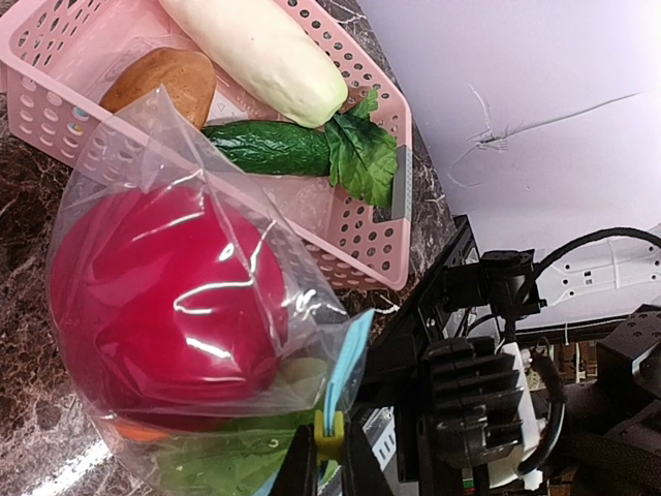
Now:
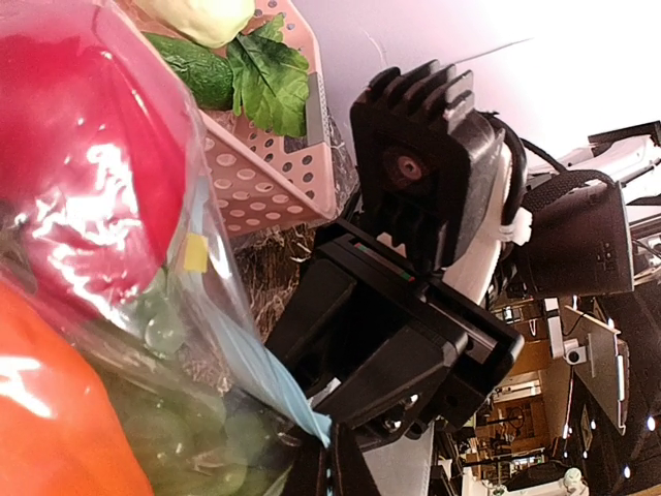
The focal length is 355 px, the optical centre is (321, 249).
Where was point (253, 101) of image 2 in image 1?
[348, 173]
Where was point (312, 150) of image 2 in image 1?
[394, 223]
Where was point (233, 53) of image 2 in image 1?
[331, 129]
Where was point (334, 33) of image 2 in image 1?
[438, 82]
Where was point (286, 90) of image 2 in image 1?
[377, 165]
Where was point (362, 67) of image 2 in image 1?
[464, 121]
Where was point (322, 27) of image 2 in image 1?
[427, 76]
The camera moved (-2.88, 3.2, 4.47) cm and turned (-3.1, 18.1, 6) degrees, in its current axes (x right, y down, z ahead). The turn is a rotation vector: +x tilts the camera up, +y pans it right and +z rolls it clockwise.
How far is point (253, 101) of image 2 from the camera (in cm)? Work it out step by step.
Same point in image 1: (348, 173)
Lens distortion: too large to triangulate
Depth: about 25.0 cm
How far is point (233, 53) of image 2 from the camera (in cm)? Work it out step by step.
Same point in image 1: (331, 129)
Lens distortion: too large to triangulate
Depth: about 23.4 cm
